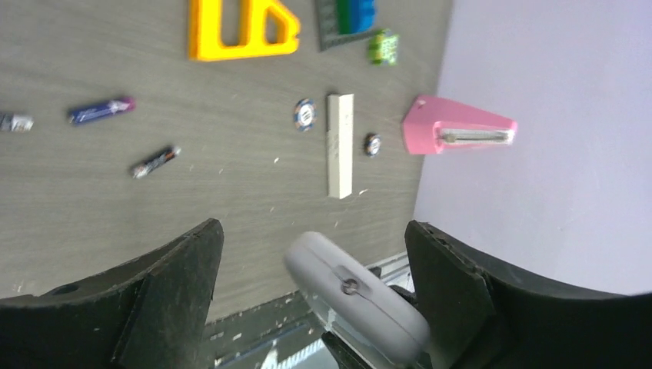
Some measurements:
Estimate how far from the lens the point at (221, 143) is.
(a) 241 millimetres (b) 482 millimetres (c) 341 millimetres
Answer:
c
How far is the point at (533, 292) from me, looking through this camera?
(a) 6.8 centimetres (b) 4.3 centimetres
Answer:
a
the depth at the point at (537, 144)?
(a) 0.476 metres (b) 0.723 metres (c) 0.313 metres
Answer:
b
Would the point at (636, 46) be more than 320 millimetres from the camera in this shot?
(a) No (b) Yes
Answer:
b
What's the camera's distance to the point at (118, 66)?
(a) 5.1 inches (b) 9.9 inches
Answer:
b
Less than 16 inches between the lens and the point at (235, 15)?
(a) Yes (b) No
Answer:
a
